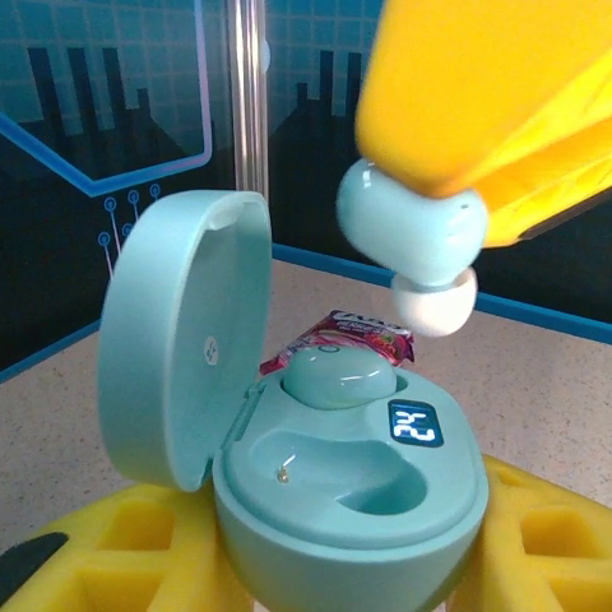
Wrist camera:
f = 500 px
If someone dragged the teal earbud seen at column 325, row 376 to the lid, would that drag bring the object closer to the camera or farther from it? -> Closer.
would the lid travel farther from the camera or closer to it on its way to the pink snack bag seen at column 342, row 328? -> Farther.
The pink snack bag seen at column 342, row 328 is where the light blue charging case seen at column 325, row 504 needs to go. Does it have to move closer to the camera or farther from the camera? -> Farther.
With respect to the image's vertical axis, is the teal earbud displaced down or up from the light blue charging case seen at column 325, row 504? -> Up.
Determine if the lid sits right or left of the light blue charging case seen at column 325, row 504 in the picture. -> Left.
